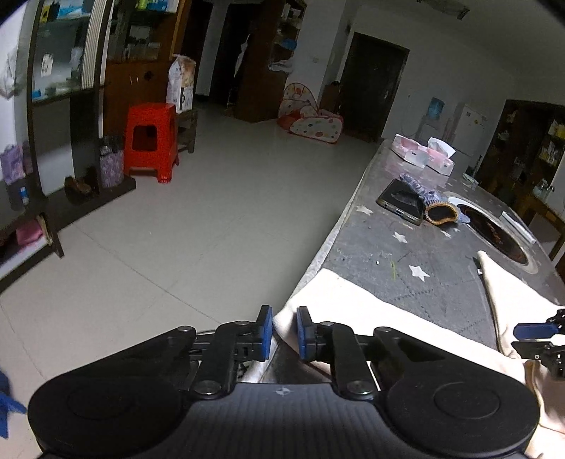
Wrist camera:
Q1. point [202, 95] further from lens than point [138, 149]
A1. Yes

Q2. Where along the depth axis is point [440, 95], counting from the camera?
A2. About 346 cm

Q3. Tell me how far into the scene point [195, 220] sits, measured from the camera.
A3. About 137 cm

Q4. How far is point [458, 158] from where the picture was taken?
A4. About 359 cm

